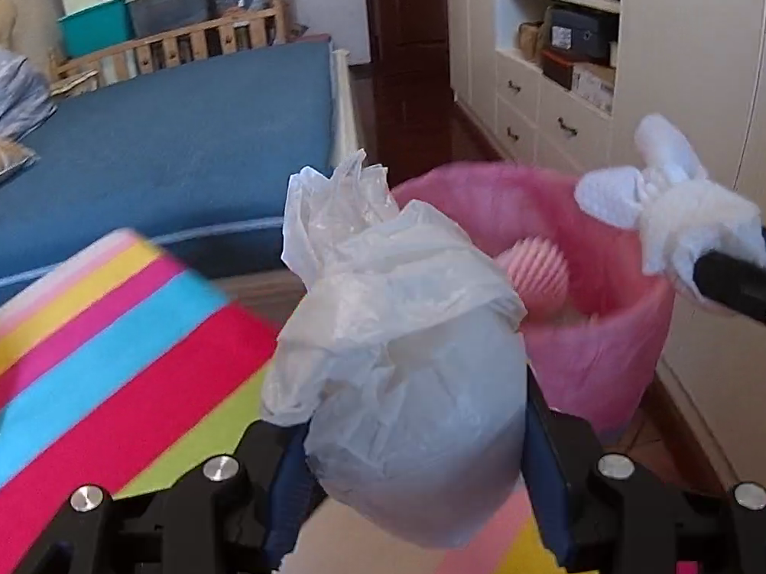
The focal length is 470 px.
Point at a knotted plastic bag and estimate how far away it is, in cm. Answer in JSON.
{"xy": [414, 372], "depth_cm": 8.5}
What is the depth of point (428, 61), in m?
3.616
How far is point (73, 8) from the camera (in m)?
2.246
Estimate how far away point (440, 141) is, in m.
2.480
